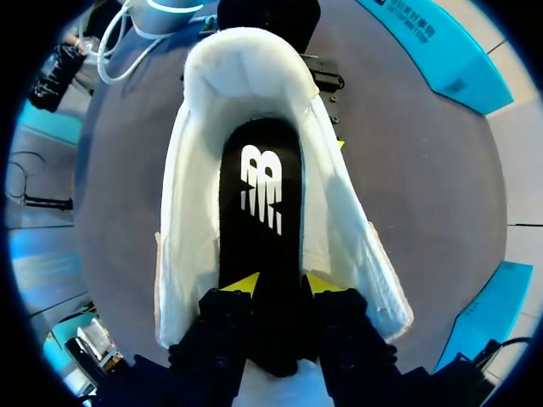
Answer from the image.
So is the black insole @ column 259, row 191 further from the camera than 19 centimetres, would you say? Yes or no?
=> no
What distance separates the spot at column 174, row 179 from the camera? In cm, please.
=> about 7 centimetres
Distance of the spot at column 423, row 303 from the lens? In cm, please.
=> about 16 centimetres
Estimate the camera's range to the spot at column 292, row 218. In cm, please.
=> about 12 centimetres
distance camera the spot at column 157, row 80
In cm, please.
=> about 15 centimetres
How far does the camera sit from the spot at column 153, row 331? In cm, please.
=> about 14 centimetres
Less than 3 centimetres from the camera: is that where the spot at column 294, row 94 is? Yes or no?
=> no
